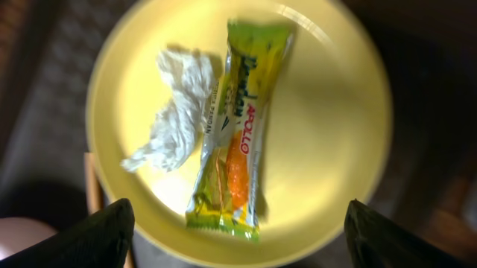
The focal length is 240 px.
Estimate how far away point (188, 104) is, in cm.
14.6
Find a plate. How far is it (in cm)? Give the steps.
Pixel: (326, 144)
Edges: (88, 133), (390, 133)
Size in pixels = 390 - 88 = 302 px
Real size ≈ 18.8 cm
Depth = focal length × real size / size in pixels = 240 × 18.8 / 302 = 14.9 cm
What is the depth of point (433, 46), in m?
0.156
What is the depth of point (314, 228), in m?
0.155
